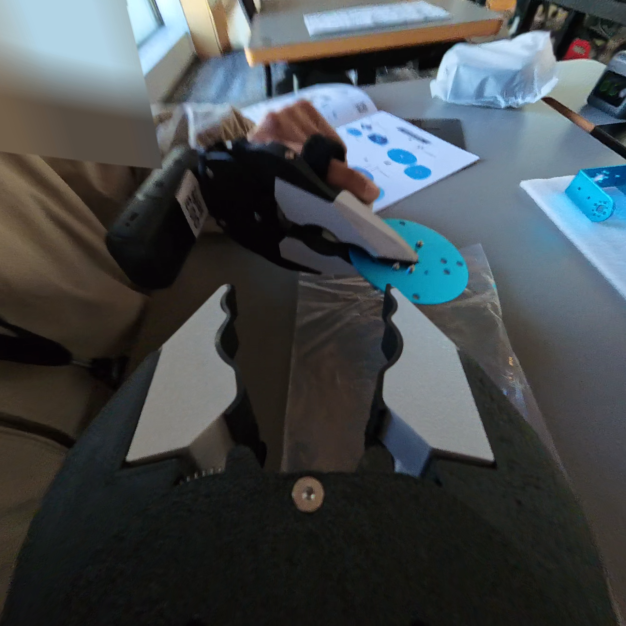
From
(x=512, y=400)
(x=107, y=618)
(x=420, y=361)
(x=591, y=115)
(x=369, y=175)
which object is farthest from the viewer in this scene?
(x=591, y=115)

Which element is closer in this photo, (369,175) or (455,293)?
(455,293)

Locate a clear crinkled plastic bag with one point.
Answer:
[338,338]

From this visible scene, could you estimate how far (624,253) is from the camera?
0.247 m

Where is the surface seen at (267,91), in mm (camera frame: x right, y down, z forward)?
(-208, -1024, 1212)

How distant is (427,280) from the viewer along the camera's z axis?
0.537 ft

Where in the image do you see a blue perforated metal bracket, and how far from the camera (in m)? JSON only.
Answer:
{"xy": [596, 196], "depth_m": 0.267}

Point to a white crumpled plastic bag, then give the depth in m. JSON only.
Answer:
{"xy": [494, 71], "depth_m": 0.412}

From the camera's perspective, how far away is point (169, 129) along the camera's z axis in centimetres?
26.9

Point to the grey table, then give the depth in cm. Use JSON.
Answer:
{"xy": [542, 305], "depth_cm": 22.9}

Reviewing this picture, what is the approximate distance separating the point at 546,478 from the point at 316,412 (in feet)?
0.505

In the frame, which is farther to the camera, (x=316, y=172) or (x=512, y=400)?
(x=512, y=400)

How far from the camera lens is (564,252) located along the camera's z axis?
259 mm

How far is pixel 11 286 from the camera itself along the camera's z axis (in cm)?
17.7

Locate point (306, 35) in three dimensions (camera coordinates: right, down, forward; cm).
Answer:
(-2.0, -86.0, 81.3)

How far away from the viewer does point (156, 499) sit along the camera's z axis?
52mm

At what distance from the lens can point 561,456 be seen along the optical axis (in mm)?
167

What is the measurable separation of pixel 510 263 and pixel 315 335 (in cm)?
20.5

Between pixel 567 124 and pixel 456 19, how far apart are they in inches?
27.76

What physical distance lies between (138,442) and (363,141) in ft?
1.565

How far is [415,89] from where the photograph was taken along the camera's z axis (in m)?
0.516
